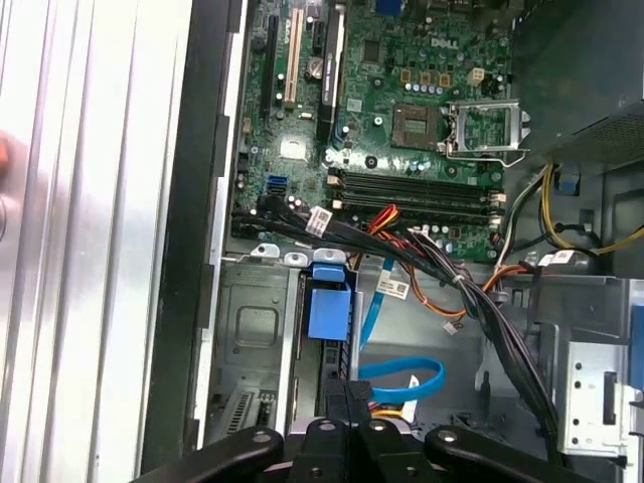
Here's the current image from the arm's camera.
Pixel column 144, row 59 or pixel column 206, row 189: which one is nearer the camera? Answer: Pixel column 206, row 189.
For this image, is pixel column 531, row 26 less than 60 centimeters away from the camera? Reply YES or NO. Answer: YES.
For pixel column 111, row 98 and pixel column 581, row 380, which is farther from the camera? Answer: Pixel column 111, row 98.
What distance is pixel column 204, row 114 from the camera at? Answer: Around 19.9 centimeters.
i need the depth for pixel column 34, row 224 Answer: Around 36.3 centimeters.
how far between pixel column 206, row 189 and pixel column 581, row 380 Answer: Around 22.6 centimeters.
Taking depth into account, what's the distance between pixel column 531, row 26 and pixel column 204, row 114? Answer: Around 33.2 centimeters.
